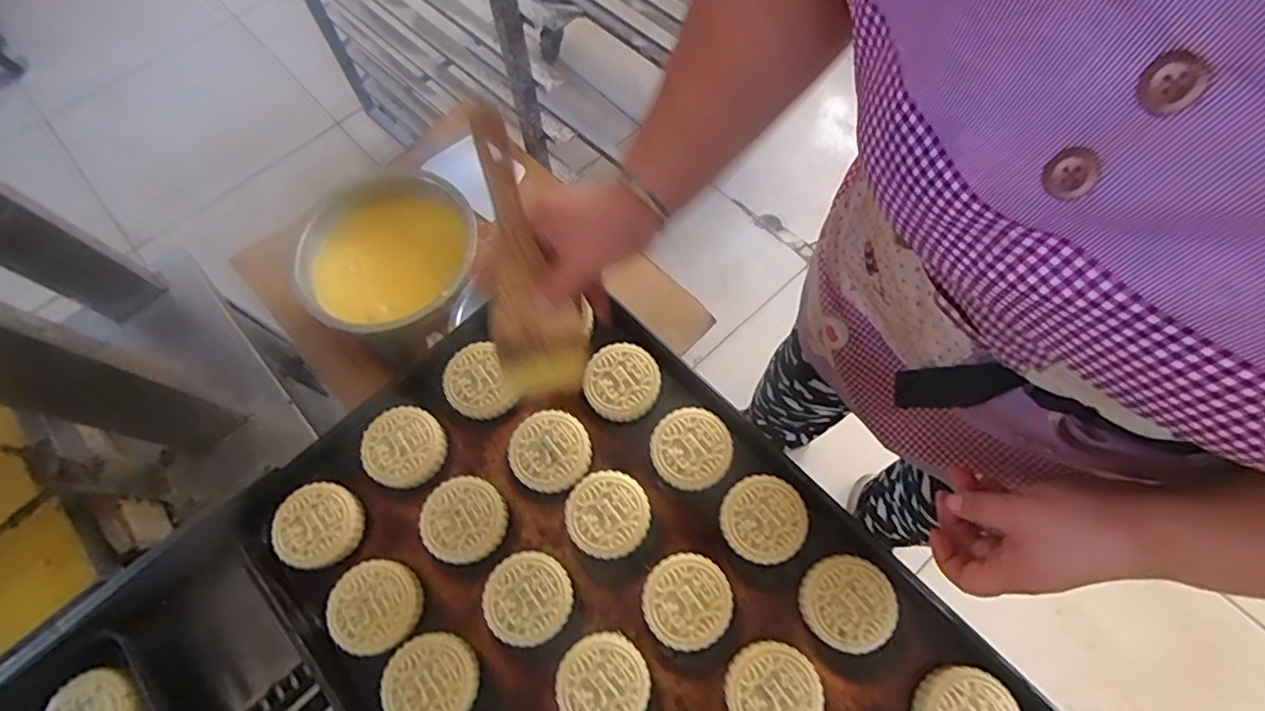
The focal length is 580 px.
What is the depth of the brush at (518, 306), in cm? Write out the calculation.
Edge pixels: (479, 102), (567, 393)
Real size across the line of sight ≈ 23.4 cm
Size in the image = √((567 - 479)² + (393 - 102)²) = 304 px
Depth = focal length × real size / size in the image = 580 × 23.4 / 304 = 44.6 cm
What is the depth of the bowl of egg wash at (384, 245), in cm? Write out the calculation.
Edge pixels: (295, 255), (473, 255)
Real size across the line of sight ≈ 22.7 cm
Size in the image = 473 - 295 = 178 px
Depth = focal length × real size / size in the image = 580 × 22.7 / 178 = 74.0 cm
